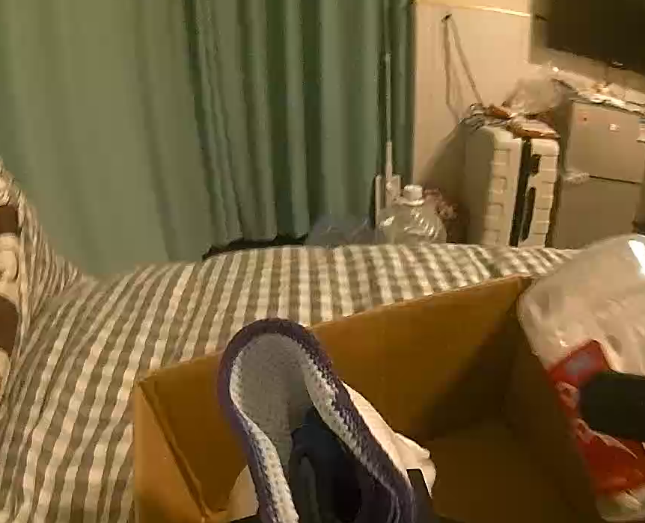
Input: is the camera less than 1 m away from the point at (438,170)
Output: no
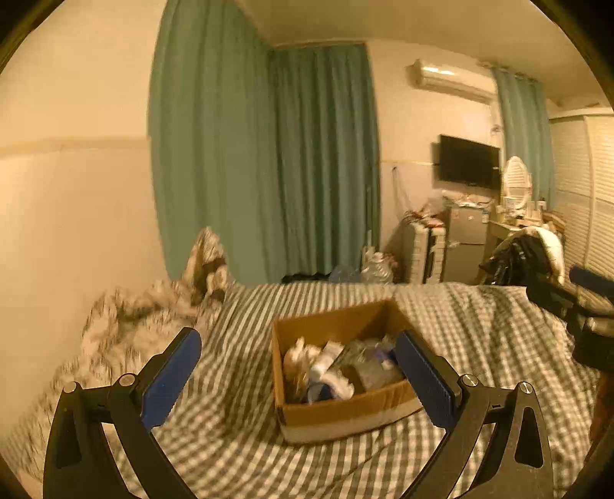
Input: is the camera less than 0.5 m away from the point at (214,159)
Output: no
